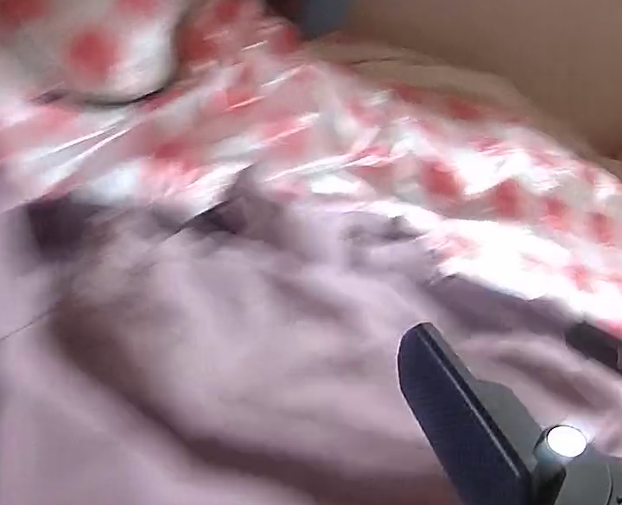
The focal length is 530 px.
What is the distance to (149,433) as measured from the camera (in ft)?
0.874

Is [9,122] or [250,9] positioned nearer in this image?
[9,122]

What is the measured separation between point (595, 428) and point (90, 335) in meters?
0.408

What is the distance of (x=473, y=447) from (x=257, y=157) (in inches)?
20.55

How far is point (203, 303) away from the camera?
1.065 feet

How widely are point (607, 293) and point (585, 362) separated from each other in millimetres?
280

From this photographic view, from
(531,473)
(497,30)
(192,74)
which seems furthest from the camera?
(497,30)

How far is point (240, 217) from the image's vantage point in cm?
43.0

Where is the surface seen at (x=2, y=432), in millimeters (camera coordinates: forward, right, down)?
(222, -144, 94)

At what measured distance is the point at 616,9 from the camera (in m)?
0.984

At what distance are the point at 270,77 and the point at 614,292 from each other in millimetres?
576

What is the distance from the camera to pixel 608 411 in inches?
16.42

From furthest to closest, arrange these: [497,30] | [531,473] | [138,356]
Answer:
1. [497,30]
2. [138,356]
3. [531,473]

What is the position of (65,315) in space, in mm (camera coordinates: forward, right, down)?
(266, -129, 36)

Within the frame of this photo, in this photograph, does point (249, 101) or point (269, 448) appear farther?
point (249, 101)

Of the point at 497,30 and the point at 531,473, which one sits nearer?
the point at 531,473

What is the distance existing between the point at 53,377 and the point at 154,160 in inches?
11.75

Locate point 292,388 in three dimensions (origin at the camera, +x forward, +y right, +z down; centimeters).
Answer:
(34.1, -0.9, 8.8)

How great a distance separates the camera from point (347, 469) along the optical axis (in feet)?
1.028

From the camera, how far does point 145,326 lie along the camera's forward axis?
292 mm

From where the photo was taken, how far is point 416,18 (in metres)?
1.041

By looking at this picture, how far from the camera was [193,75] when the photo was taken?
63.1 cm

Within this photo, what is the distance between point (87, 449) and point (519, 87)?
3.802 feet
